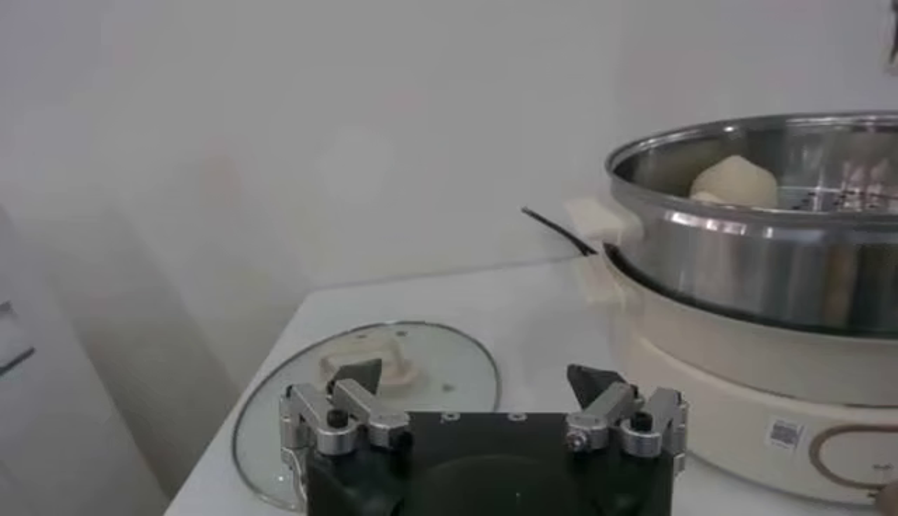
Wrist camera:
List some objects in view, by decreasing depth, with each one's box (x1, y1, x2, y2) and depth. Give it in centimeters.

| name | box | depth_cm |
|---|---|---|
| glass pot lid | [232, 321, 500, 509] | 51.9 |
| white steamed bun | [690, 156, 777, 208] | 41.4 |
| cream electric cooker | [567, 114, 898, 503] | 27.5 |
| stainless steel steamer pot | [606, 112, 898, 337] | 25.2 |

